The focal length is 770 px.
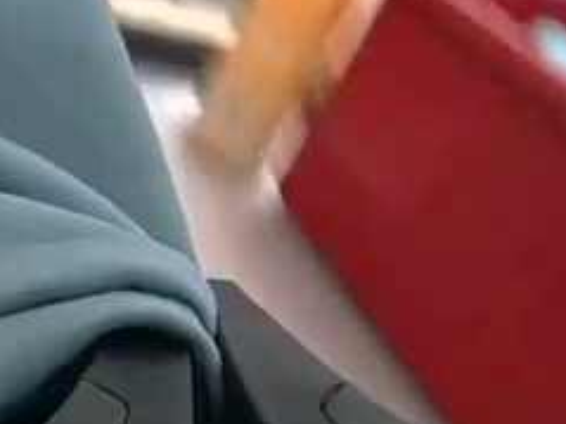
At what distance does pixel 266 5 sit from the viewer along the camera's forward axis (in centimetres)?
56.9

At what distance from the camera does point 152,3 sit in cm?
81.3

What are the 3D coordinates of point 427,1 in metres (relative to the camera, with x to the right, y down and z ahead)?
(0.083, -0.127, 0.481)

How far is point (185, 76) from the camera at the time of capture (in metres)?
0.741

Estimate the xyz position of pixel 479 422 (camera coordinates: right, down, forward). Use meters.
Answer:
(0.108, 0.120, 0.473)

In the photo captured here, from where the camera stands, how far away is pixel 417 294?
0.504 meters

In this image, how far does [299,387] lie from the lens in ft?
0.245

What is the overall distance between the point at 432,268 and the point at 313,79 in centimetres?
17.6

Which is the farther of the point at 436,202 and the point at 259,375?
the point at 436,202

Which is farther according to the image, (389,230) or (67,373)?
(389,230)

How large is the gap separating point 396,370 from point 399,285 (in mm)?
60

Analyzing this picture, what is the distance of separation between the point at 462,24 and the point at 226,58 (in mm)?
200

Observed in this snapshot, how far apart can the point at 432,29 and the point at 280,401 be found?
17.51 inches

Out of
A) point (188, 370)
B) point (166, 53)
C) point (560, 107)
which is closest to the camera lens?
point (188, 370)

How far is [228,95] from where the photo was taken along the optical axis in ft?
1.970

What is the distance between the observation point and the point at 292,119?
0.611 meters

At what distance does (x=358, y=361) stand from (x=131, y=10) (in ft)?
1.433

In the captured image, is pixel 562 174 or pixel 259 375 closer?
pixel 259 375

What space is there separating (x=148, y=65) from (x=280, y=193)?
218 mm

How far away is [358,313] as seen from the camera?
566 mm

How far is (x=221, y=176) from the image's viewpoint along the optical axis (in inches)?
24.74

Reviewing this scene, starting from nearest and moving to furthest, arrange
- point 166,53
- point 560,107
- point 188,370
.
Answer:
point 188,370 < point 560,107 < point 166,53

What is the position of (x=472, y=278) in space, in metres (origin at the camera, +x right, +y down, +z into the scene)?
(0.105, 0.038, 0.474)
